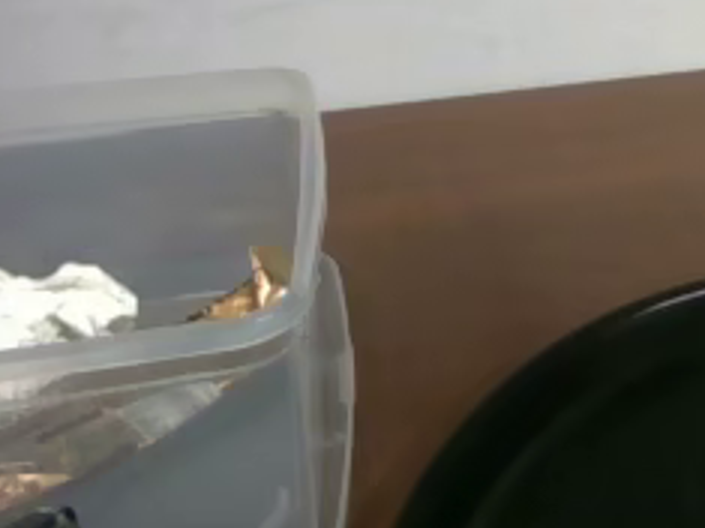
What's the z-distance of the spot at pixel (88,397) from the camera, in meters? about 0.259 meters
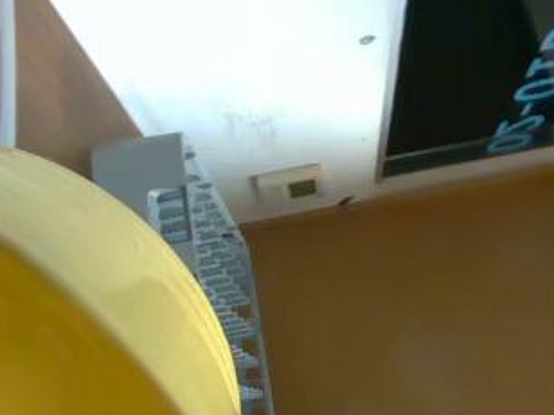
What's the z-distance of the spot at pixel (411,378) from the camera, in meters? about 1.169 meters
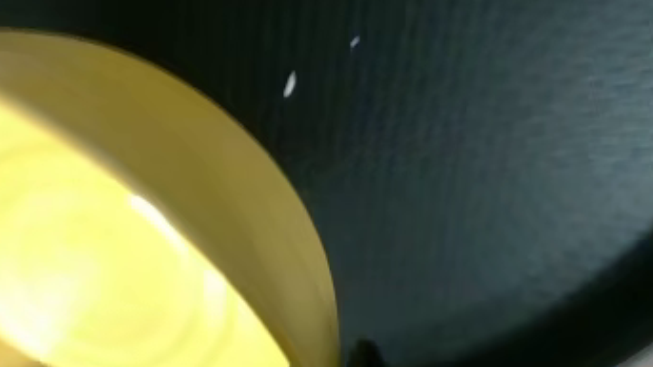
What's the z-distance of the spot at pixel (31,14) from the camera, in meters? about 0.168 meters
